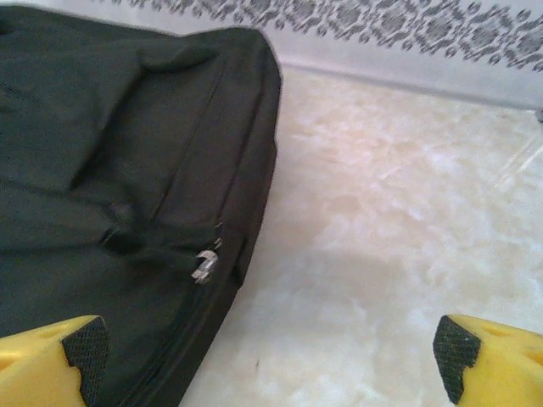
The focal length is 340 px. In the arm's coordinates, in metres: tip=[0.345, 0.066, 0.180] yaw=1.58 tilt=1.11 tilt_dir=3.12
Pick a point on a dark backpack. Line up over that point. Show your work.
Dark backpack: at (111, 170)
Going straight down, the gripper lands: below the image
Offset right in the image: about -0.094 m
Offset up in the image: about 0.112 m
Image right, in the arm's axes = (cos(yaw), sin(yaw)) = (cos(1.58), sin(1.58)) = (-0.009, 1.000)
Image up, in the arm's axes = (-sin(yaw), cos(yaw)) = (-1.000, -0.009)
Move = offset right * image right + offset up * image up = -0.094 * (-0.009, 1.000) + 0.112 * (-1.000, -0.009) = (-0.111, -0.095) m
Target = tip + move = (0.345, 0.066) + (-0.111, -0.095) = (0.234, -0.029) m
Distance to move = sqrt((-0.111)^2 + (-0.095)^2) = 0.146 m
Lined up before moving (within 0.02 m)? 0.146 >= 0.02, so no
